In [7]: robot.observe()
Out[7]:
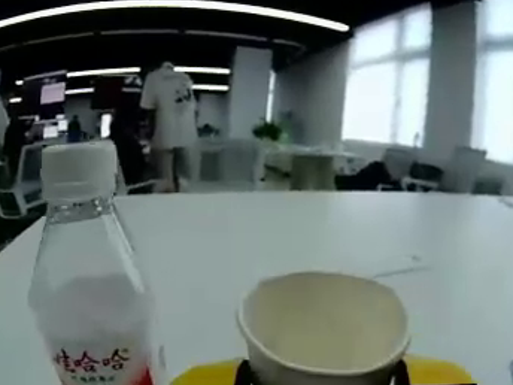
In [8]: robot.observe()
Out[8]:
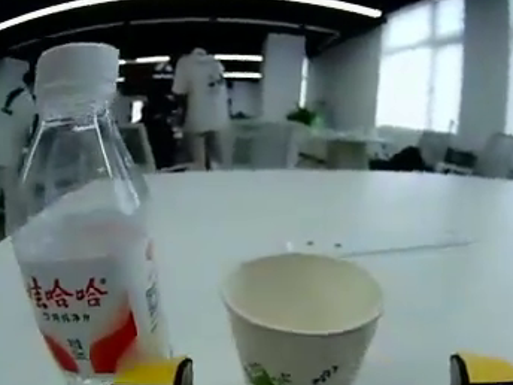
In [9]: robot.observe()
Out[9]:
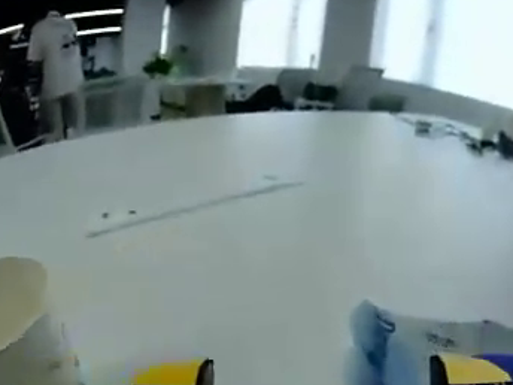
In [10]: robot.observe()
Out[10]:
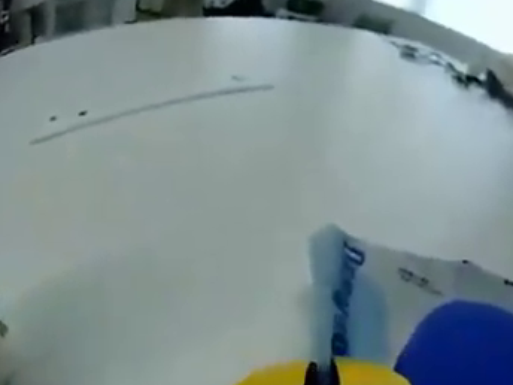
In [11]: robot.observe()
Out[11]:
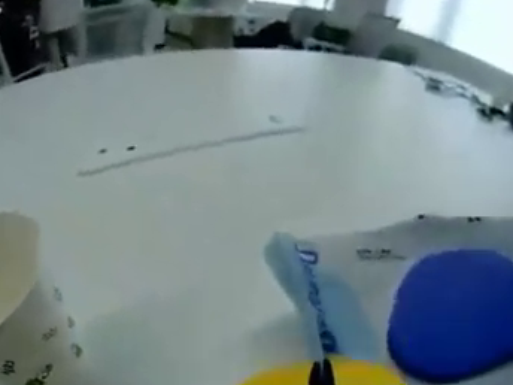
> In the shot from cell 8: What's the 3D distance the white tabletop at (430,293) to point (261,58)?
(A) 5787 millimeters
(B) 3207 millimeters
A
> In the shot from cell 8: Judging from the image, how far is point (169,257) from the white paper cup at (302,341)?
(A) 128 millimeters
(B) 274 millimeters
B
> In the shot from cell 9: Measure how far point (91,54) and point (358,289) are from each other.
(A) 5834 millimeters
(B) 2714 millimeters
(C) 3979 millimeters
A
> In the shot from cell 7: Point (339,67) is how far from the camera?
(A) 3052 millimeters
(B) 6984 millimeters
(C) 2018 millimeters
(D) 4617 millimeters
D
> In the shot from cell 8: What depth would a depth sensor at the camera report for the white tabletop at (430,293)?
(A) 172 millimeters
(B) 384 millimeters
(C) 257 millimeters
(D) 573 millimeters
C
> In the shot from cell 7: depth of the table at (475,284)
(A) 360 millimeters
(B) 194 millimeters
A
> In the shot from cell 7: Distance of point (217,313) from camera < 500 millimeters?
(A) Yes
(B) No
A
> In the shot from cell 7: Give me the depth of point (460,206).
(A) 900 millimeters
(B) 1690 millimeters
A
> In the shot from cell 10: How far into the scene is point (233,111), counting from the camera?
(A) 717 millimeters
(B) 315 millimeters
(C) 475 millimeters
B
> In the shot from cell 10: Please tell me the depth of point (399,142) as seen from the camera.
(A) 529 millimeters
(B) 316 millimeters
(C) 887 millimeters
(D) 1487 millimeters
B
